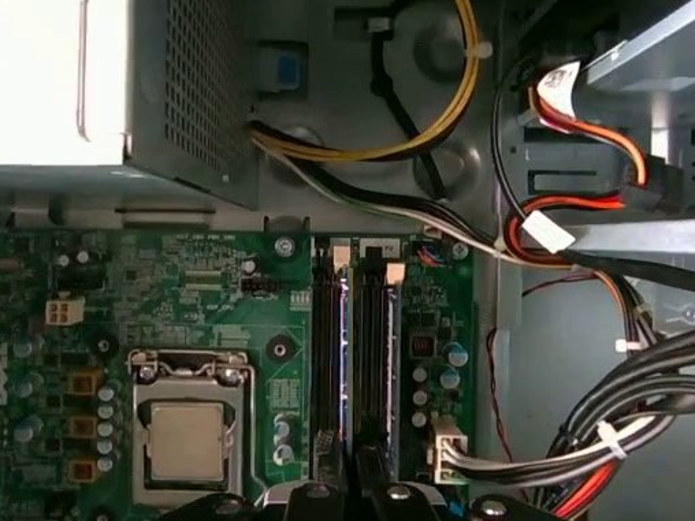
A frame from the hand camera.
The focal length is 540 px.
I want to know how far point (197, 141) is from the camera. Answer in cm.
12.9 cm or so.
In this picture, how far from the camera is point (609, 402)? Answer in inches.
It's roughly 7.1 in from the lens.
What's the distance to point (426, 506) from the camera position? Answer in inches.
I'd estimate 4.1 in.
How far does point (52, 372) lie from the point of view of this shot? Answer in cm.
That's 22.4 cm.
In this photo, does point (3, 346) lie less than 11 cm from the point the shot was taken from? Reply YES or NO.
NO
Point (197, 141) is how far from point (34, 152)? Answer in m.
The distance is about 0.049 m.
